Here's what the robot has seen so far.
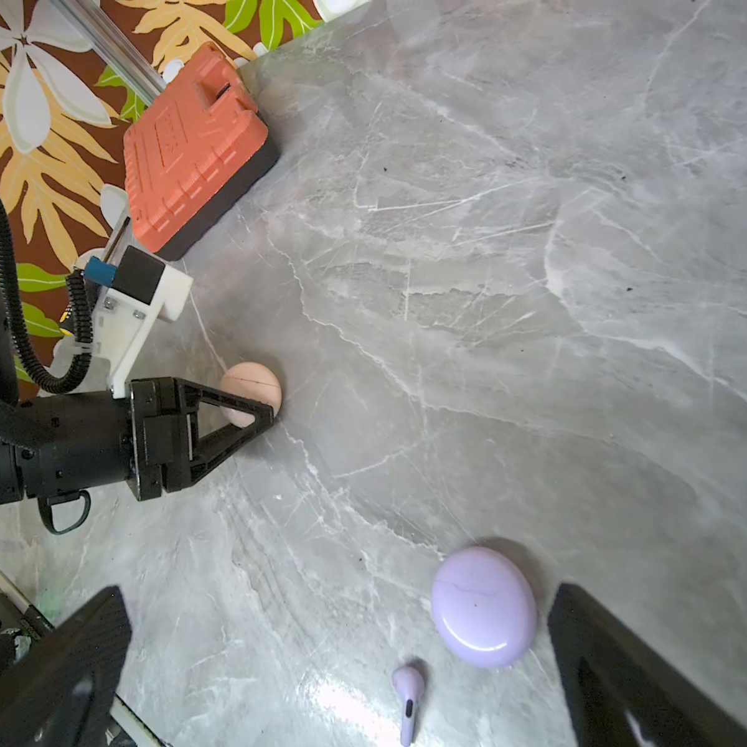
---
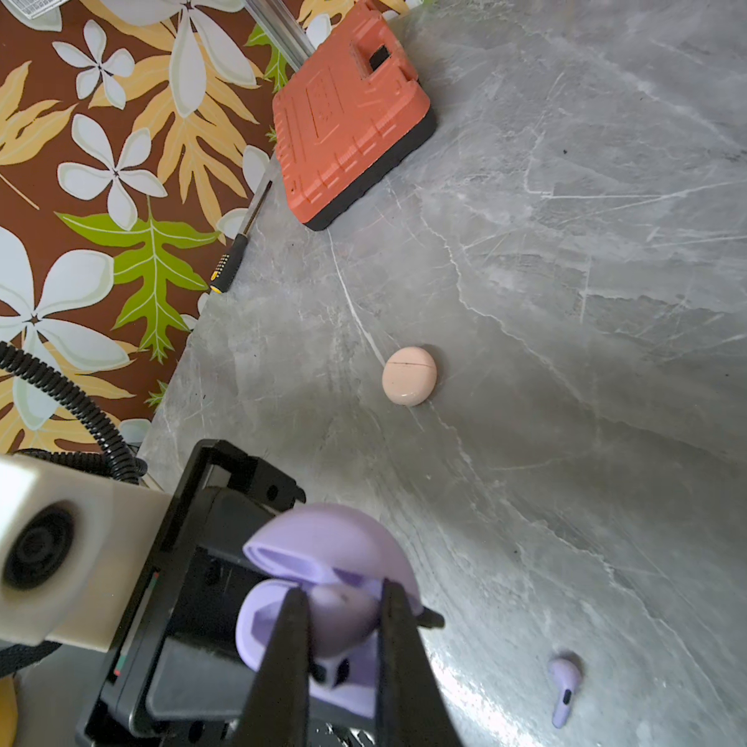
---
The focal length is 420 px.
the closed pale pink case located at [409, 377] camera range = 35.4 cm
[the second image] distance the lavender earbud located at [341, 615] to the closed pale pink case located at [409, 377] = 27.8 cm
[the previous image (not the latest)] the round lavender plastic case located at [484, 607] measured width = 4.8 cm
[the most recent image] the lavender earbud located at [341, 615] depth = 8.7 cm
